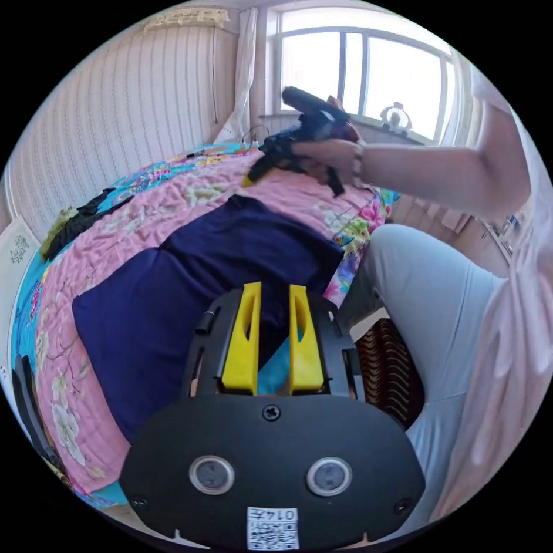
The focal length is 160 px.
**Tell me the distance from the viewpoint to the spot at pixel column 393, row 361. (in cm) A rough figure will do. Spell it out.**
twenty-four centimetres

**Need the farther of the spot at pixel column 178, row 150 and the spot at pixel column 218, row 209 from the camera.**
the spot at pixel column 178, row 150

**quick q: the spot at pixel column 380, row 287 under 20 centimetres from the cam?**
no

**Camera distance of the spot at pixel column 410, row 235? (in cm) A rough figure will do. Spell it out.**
thirty-one centimetres

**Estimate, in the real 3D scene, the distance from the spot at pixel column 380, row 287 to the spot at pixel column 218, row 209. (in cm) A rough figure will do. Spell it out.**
forty-six centimetres

